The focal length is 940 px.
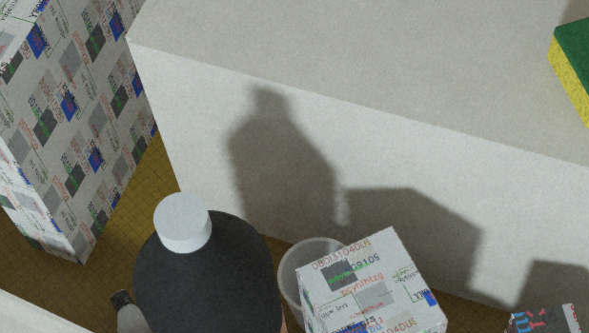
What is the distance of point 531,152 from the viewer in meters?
0.581

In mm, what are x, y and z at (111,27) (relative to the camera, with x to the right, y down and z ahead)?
(-149, -113, 758)

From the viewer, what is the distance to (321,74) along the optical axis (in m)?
0.619

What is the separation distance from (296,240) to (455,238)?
0.546 feet

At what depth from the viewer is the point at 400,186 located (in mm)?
678

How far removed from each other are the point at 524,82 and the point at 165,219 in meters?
0.252

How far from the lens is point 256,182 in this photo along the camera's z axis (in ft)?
2.490

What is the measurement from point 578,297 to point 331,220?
0.658ft

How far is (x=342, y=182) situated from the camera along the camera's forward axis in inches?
27.74

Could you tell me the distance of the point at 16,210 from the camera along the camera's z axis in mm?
780

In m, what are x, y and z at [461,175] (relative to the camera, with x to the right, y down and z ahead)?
(0.112, 0.006, 0.634)

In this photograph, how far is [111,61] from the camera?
77.7 centimetres

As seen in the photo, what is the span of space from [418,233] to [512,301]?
0.110 metres

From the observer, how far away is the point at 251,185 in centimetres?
76.8

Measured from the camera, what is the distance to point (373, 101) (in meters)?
0.606

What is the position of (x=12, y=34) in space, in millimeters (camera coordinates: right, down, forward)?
(-195, -91, 644)
